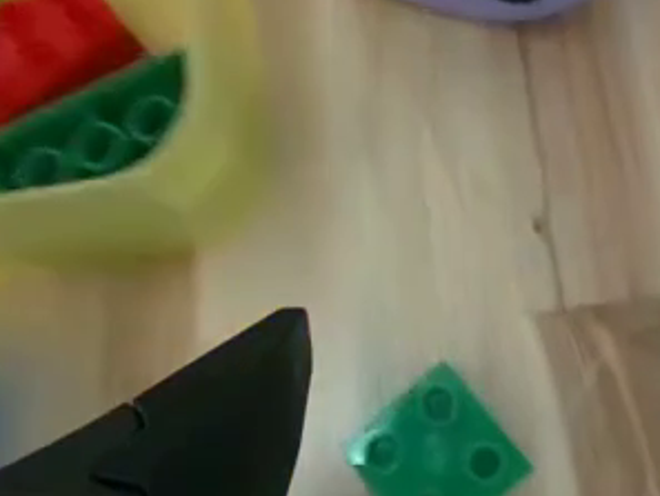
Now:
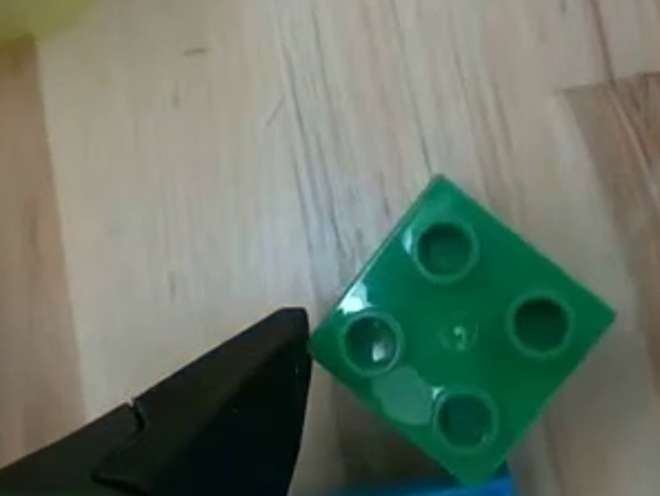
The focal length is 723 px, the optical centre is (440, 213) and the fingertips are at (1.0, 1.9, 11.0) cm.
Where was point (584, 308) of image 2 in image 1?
[513, 459]
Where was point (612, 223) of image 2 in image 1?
[558, 401]
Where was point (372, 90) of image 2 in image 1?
[411, 302]
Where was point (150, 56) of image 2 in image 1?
[274, 273]
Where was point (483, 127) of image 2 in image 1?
[480, 333]
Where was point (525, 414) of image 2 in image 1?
out of view
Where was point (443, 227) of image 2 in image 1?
[438, 391]
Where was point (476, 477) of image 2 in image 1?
out of view
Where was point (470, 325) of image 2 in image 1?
[444, 455]
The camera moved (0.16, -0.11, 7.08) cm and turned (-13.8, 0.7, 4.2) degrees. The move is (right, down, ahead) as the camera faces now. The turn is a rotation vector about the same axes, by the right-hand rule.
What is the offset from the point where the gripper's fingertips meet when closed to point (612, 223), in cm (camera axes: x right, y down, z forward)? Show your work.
Match in image 1: (558, 401)
Lens distortion: small
Without the rotation = (558, 401) rotated by (13.8, -0.7, -4.2) degrees = (552, 214)
Disparity in x = 552 − 612 = -60 px
Pixels from centre = 552 − 440 = 112 px
Depth = (focal length × move right − pixels from centre × move ahead) ÷ disparity = (723 × 0.16 − 112 × 7.08) ÷ (-60) = (115.68 − 792.96) ÷ (-60) = -677.28 ÷ (-60) = 11.3 cm
Right of the camera = (x − centre x) × depth ÷ focal length = (612 − 440) × 11.3 ÷ 723 = 2.7 cm
Down from the camera = (y − centre y) × depth ÷ focal length = (223 − 213) × 11.3 ÷ 723 = 0.2 cm
From the fingertips = (right, down, depth) − fingertips = (2.7, 0.2, 11.3) − (1.0, 1.9, 11.0) = (1.7, -1.7, 0.3) cm
Between the fingers? maybe
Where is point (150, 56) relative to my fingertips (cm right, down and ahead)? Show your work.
Match in image 1: (274, 273)
Lens distortion: small
Without the rotation = (274, 273) rotated by (13.8, -0.7, -4.2) degrees = (262, 110)
Disparity in x = 262 − 150 = 112 px
Pixels from centre = 262 − 440 = -178 px
Depth = (focal length × move right − pixels from centre × move ahead) ÷ disparity = (723 × 0.16 − (-178) × 7.08) ÷ 112 = (115.68 − (-1260.24)) ÷ 112 = 1375.92 ÷ 112 = 12.3 cm
Right of the camera = (x − centre x) × depth ÷ focal length = (150 − 440) × 12.3 ÷ 723 = -4.9 cm
Down from the camera = (y − centre y) × depth ÷ focal length = (56 − 213) × 12.3 ÷ 723 = -2.7 cm
From the fingertips = (right, down, depth) − fingertips = (-4.9, -2.7, 12.3) − (1.0, 1.9, 11.0) = (-5.9, -4.6, 1.3) cm
Between the fingers? no
